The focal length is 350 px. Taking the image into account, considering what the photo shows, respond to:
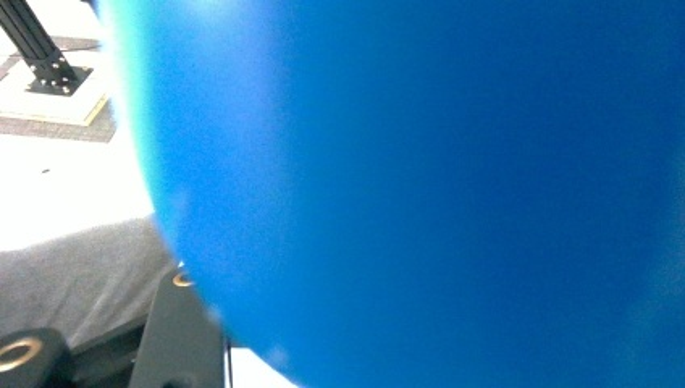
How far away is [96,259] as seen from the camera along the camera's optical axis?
0.371 m

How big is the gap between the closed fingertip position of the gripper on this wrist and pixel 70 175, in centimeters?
135.6

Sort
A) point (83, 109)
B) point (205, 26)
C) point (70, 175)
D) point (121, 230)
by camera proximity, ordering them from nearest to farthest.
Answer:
point (205, 26) → point (121, 230) → point (70, 175) → point (83, 109)

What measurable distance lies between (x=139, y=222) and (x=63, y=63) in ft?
4.306

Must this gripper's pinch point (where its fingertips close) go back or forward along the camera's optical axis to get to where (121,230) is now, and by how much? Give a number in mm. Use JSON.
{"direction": "forward", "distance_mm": 281}

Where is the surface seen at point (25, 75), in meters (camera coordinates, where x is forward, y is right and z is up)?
(1.351, -1.227, 0.458)

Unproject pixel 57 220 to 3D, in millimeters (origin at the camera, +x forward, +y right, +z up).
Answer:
(1031, -843, -80)

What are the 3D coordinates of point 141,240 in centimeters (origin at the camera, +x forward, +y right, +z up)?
(39.1, -22.5, -5.2)

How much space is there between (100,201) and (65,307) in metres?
0.883

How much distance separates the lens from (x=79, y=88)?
4.399 ft

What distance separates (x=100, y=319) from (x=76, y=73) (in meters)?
1.441

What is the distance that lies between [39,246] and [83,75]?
1.347 metres

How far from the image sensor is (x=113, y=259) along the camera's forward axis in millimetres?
375

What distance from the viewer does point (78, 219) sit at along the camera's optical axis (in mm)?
1042

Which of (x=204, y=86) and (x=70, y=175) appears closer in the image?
(x=204, y=86)

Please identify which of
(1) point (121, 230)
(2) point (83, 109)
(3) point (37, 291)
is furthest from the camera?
(2) point (83, 109)

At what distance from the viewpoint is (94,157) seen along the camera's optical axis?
118.6cm

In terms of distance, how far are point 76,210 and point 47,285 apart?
0.875 metres

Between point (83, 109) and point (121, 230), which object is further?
point (83, 109)

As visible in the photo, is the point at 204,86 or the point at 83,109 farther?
the point at 83,109

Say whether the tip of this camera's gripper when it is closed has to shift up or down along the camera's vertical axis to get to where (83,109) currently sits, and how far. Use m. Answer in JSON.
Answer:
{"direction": "up", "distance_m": 0.316}

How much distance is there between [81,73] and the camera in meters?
1.387

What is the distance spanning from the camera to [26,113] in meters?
1.243

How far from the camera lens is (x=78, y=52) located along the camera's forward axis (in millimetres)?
1505

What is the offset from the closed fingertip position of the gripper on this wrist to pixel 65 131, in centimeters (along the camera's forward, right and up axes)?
(112.8, -99.4, 22.7)

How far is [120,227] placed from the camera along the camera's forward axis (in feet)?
1.303

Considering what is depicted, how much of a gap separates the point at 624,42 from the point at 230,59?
1.76 inches
